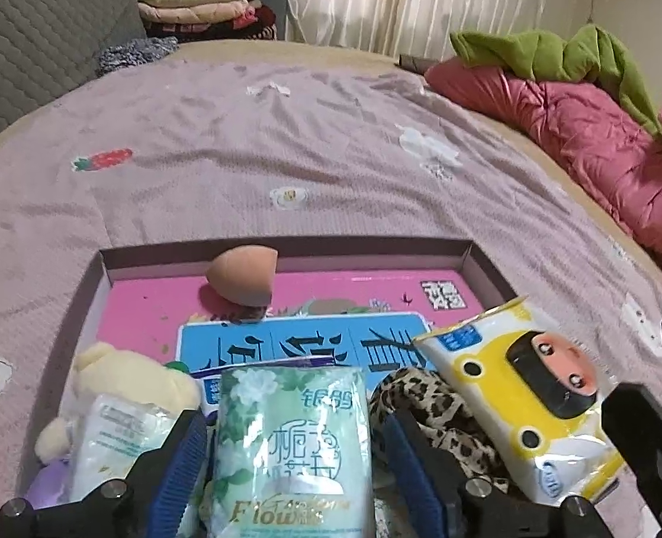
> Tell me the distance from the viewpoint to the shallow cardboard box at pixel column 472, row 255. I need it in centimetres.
29.5
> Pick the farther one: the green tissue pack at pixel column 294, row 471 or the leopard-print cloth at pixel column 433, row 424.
leopard-print cloth
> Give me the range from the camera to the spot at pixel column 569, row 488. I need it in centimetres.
9.7
